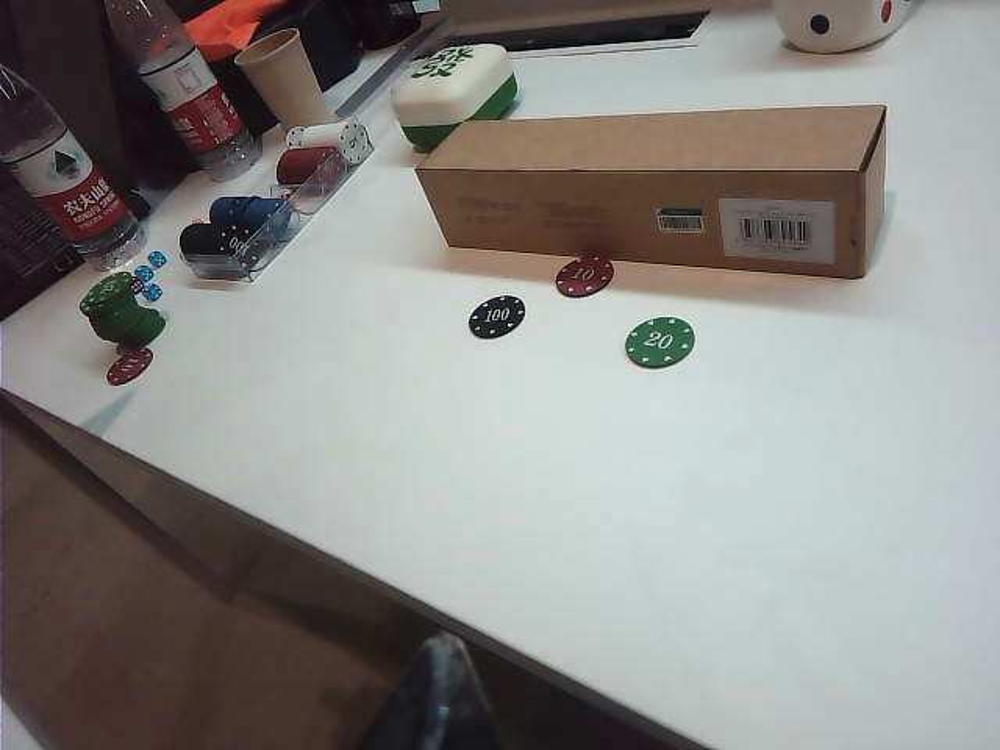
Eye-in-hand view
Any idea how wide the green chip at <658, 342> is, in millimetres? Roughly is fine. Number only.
38
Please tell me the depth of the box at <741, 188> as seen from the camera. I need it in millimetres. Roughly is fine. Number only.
383
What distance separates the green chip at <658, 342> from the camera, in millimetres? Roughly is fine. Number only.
400
